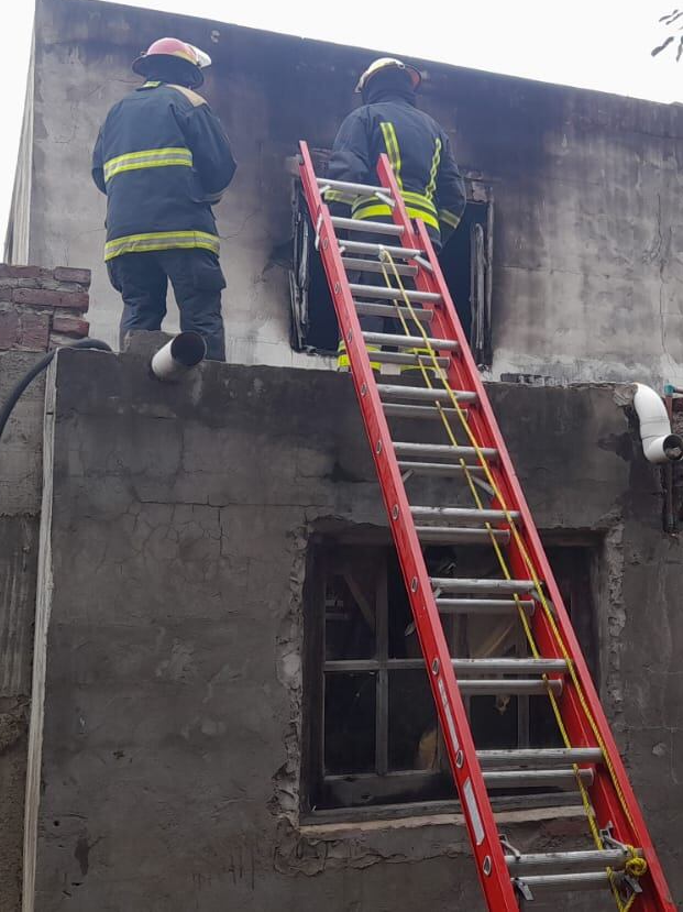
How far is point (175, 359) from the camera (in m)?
4.570
